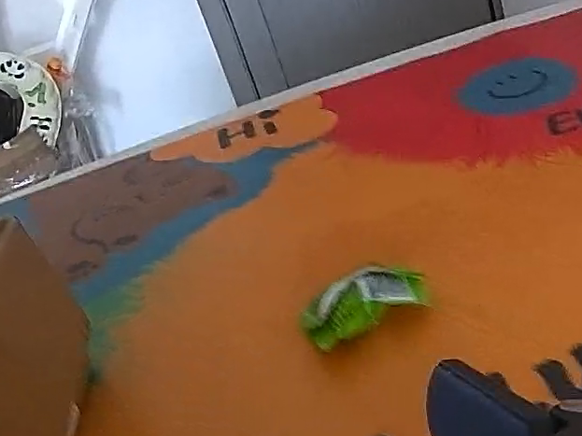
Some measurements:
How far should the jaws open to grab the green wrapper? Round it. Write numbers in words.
Three centimetres.
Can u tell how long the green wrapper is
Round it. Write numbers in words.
Six centimetres.
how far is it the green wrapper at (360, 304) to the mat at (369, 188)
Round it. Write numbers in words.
Fourteen centimetres.
